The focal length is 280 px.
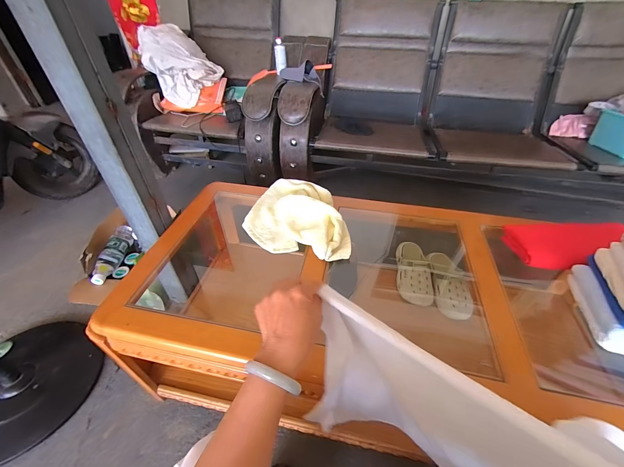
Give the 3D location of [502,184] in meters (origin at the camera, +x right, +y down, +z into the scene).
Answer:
(0.935, -0.242, 1.359)

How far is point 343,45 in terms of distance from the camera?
152.2cm

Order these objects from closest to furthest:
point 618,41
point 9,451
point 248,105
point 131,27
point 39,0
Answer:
1. point 39,0
2. point 9,451
3. point 248,105
4. point 618,41
5. point 131,27

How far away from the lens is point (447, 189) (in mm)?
1506

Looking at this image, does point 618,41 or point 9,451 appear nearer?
point 9,451

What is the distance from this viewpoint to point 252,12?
1.537 m

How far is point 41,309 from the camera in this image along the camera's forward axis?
1008 millimetres

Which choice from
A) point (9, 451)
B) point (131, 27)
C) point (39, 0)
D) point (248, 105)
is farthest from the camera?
point (131, 27)

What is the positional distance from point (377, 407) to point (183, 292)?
2.421ft

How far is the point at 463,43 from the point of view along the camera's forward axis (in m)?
1.447

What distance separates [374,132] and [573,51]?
3.575 feet

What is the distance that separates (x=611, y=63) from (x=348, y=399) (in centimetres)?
204.4

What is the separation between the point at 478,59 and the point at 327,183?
3.342 ft

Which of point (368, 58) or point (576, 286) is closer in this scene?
point (576, 286)

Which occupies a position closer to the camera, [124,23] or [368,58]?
[368,58]

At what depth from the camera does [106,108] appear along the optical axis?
1.896 ft

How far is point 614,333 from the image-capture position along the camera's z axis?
50.3 cm

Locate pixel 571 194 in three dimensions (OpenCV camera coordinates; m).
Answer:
(1.177, -0.179, 1.261)

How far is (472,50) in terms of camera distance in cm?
144.7

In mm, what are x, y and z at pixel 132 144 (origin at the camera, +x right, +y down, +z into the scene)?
(-425, -211, 658)

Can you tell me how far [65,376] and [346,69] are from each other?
5.828 ft

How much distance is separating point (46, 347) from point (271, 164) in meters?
1.056

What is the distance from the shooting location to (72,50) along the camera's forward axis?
1.651 feet
